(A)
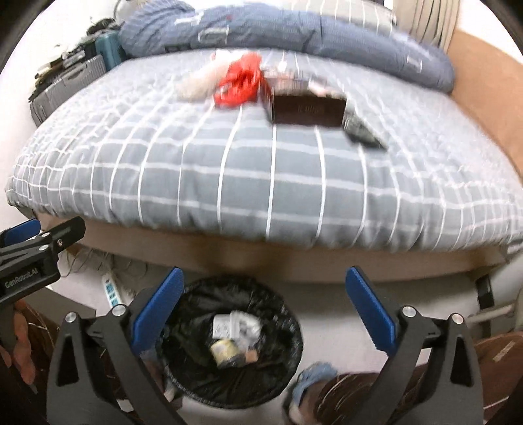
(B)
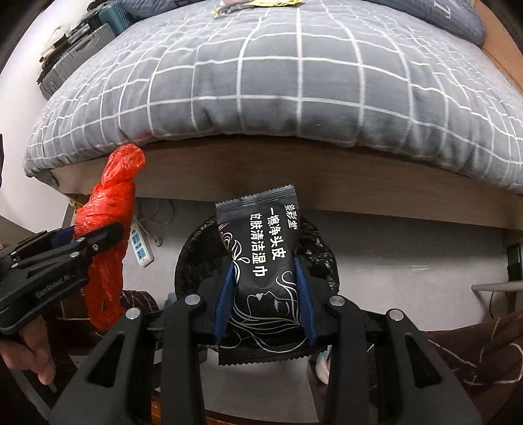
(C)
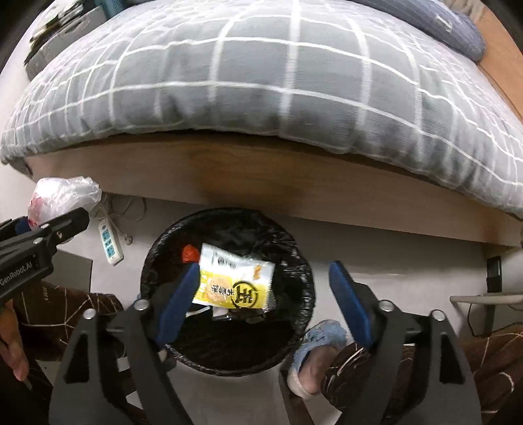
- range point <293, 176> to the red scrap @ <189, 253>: 27.0 cm.
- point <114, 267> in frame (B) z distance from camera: 12.9 cm.
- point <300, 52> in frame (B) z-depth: 12.5 cm.
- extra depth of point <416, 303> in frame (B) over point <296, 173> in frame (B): 21.3 cm.
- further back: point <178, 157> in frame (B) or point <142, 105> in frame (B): Point <178, 157> in frame (B).
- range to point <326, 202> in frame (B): 32.9 cm.
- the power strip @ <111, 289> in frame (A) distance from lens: 54.0 cm.
